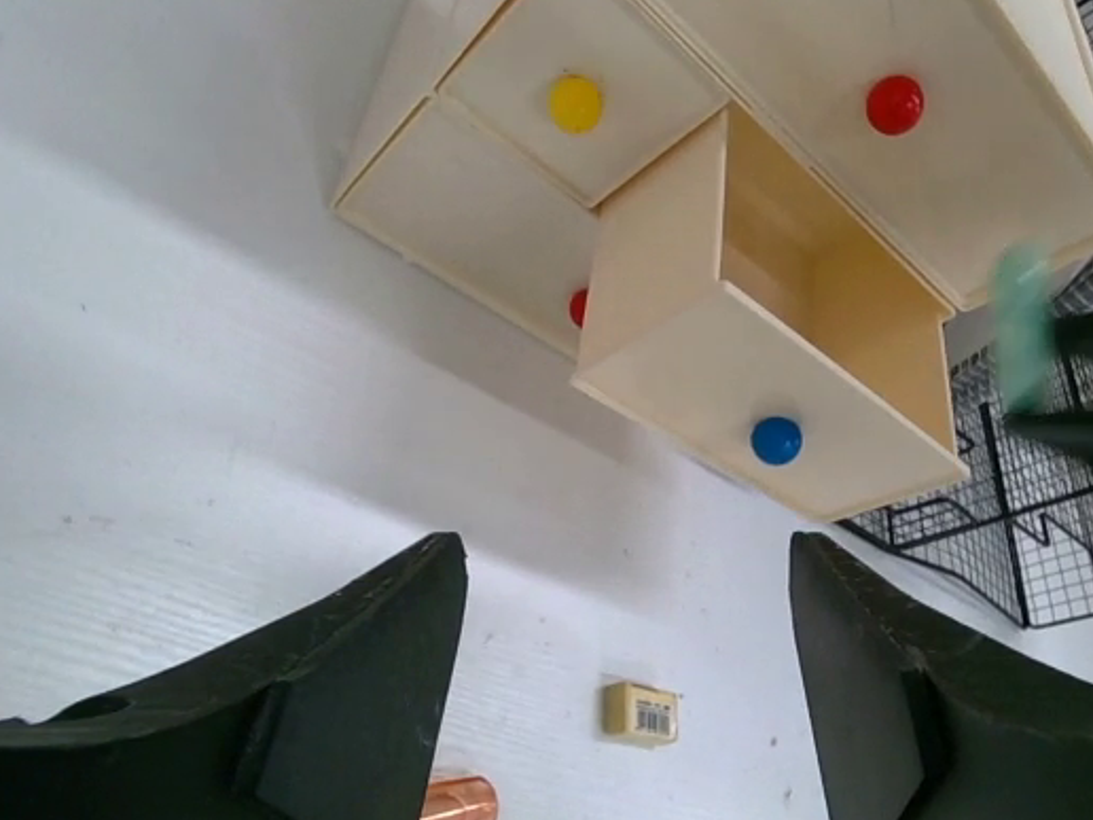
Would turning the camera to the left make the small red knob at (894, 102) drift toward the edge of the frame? Yes
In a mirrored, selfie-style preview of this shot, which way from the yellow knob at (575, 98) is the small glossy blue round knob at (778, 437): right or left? Left
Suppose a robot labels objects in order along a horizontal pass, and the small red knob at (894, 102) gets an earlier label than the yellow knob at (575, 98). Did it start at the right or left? Right
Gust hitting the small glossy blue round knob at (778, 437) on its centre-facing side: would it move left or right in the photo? Right
